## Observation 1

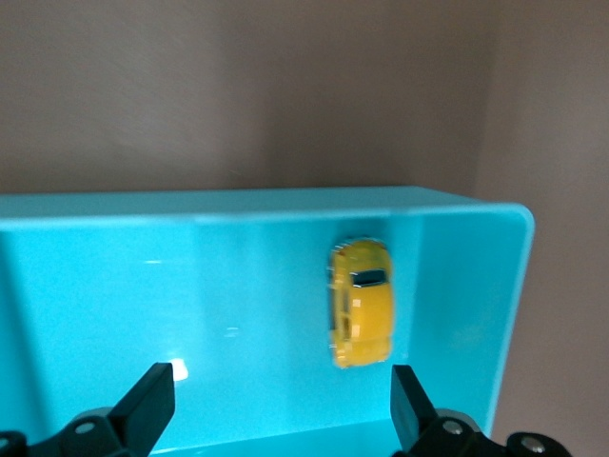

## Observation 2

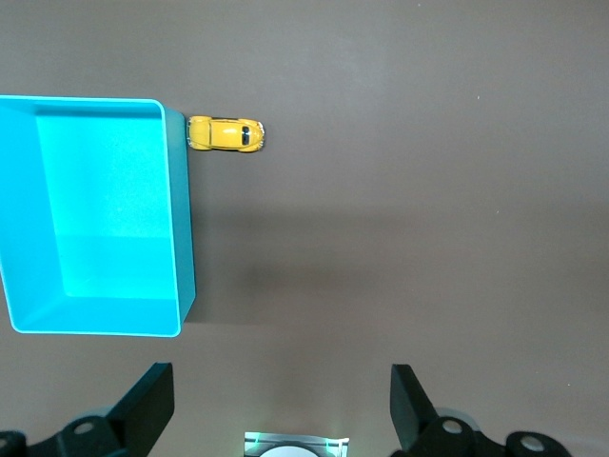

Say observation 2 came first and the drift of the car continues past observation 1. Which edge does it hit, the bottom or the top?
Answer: the bottom
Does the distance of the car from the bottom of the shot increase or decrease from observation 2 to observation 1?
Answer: decrease
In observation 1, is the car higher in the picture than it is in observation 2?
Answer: no
